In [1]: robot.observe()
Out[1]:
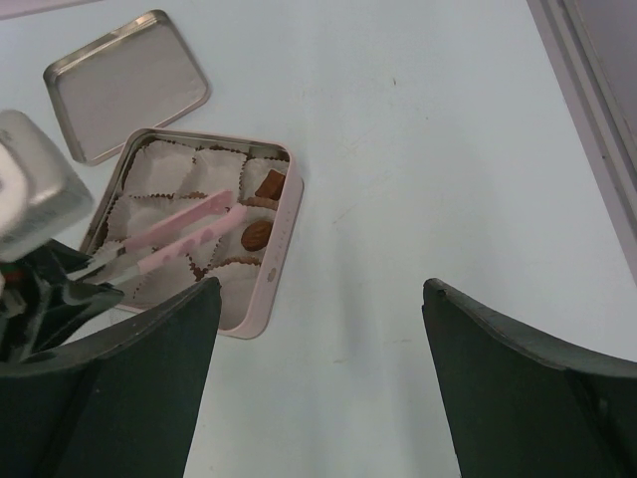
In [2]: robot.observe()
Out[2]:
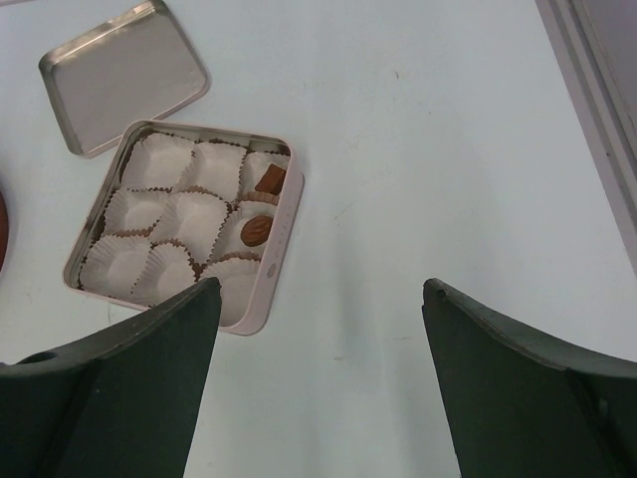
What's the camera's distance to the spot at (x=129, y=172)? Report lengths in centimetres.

40.0 cm

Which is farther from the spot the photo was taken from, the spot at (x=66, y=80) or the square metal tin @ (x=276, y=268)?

The spot at (x=66, y=80)

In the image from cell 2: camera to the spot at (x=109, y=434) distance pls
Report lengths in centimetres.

7.4 cm

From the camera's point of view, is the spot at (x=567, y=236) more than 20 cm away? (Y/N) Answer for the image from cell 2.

Y

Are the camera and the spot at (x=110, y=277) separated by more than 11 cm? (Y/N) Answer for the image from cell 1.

Y

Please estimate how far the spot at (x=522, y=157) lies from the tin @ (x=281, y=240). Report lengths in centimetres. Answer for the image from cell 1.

25.2 cm

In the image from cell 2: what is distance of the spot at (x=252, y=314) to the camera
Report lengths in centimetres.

32.7 cm

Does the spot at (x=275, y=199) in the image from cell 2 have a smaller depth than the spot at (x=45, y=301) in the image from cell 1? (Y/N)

N

